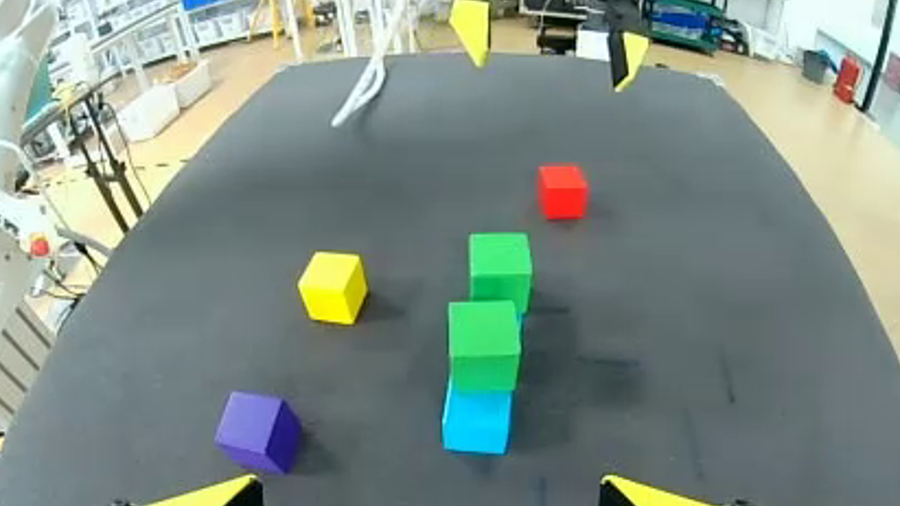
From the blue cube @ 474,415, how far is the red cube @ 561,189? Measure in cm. 19.0 centimeters.
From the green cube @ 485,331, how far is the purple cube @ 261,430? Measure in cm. 11.4 centimeters.
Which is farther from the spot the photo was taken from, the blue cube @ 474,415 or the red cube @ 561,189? The red cube.
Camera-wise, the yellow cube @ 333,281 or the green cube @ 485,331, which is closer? The green cube.
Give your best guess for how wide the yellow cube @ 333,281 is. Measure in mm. 42 millimeters.
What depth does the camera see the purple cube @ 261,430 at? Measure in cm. 20.2 centimeters.
